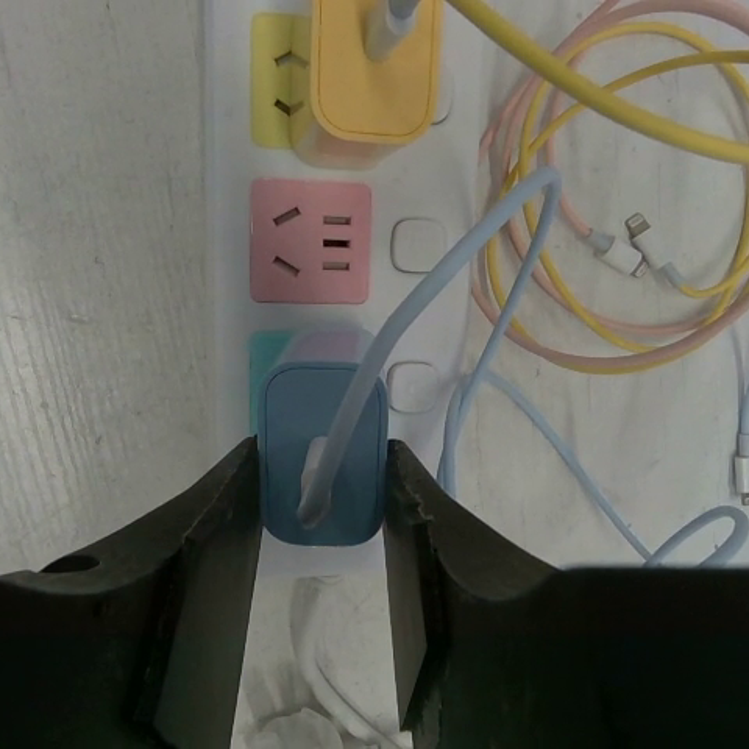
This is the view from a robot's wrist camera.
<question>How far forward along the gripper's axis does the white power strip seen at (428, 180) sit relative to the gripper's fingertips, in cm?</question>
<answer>8.1</answer>
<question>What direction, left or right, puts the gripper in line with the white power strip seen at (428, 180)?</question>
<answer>right</answer>
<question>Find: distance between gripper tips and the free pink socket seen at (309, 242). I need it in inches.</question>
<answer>2.5</answer>
